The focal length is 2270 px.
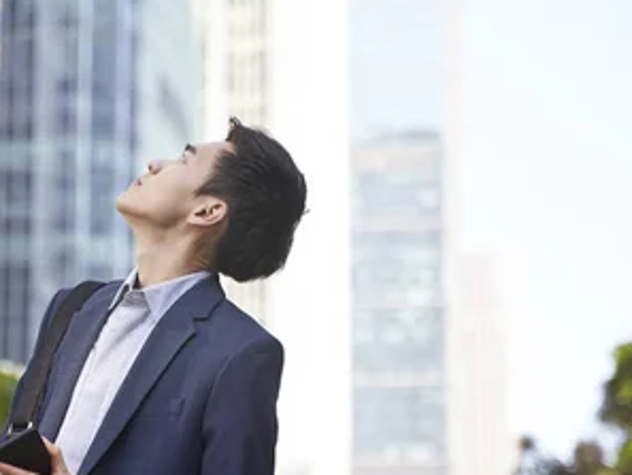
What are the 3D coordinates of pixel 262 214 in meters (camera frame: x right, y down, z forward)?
(-0.10, -0.04, 4.35)

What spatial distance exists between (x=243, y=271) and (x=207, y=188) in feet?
0.62

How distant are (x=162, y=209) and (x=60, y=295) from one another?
0.92ft

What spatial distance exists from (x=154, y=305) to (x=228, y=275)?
26 centimetres

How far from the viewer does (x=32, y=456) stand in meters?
3.49

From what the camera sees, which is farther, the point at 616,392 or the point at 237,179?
the point at 616,392

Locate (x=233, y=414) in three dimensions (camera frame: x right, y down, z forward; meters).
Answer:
(-0.14, 0.30, 3.89)

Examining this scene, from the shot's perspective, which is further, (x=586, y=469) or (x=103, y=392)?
(x=586, y=469)

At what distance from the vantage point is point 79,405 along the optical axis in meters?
4.01

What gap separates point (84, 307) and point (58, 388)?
248 mm

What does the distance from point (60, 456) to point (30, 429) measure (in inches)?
3.7

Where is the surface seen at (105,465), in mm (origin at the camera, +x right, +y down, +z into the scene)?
(-362, 391, 3890)

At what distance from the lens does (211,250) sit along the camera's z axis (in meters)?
4.31

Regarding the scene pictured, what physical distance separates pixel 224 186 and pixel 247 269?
0.17 metres

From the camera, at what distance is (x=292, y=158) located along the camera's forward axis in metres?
4.32

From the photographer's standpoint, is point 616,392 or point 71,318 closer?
point 71,318

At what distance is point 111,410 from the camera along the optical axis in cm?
391

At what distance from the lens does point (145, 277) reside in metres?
4.28

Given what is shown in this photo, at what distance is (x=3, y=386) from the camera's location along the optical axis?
28.7m

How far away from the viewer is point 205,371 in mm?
3953

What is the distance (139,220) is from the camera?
4282 mm
